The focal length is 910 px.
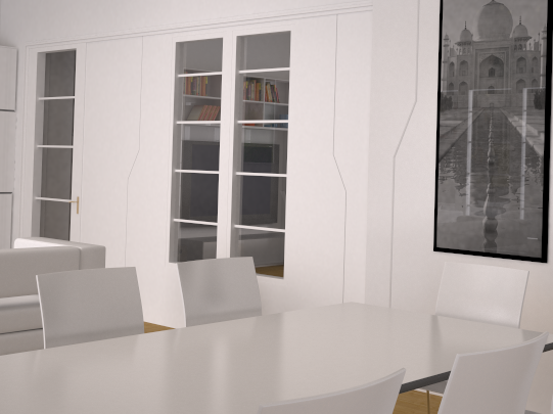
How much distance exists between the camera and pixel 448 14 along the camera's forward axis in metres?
5.42

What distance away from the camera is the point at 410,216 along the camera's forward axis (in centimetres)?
569

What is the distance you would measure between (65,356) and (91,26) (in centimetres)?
578

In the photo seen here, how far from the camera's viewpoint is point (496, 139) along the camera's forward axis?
520 centimetres

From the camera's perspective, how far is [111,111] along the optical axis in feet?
27.2

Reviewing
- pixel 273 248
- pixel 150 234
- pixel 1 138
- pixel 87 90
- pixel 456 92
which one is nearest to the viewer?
pixel 456 92

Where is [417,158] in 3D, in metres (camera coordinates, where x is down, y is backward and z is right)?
(-0.30, -5.64, 0.89)

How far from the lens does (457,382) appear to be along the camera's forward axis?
94.1 inches

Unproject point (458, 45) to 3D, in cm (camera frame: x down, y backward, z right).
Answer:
(-98, -538, 110)

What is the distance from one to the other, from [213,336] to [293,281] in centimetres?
309

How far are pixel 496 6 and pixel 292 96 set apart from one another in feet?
6.29

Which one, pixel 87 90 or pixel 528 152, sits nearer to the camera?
pixel 528 152

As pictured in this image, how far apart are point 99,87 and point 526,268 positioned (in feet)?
15.5

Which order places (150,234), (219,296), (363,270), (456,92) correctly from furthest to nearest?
1. (150,234)
2. (363,270)
3. (456,92)
4. (219,296)

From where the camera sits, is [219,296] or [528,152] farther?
[528,152]

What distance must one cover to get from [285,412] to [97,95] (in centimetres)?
690

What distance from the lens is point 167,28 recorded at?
7644 mm

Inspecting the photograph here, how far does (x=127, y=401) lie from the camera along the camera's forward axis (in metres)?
2.68

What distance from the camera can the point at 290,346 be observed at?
345 cm

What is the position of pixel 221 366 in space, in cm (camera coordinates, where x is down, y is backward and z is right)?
(53, -311, -18)

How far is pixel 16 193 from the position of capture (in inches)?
373

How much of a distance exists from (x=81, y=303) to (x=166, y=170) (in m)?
3.87

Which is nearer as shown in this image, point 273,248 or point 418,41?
point 418,41
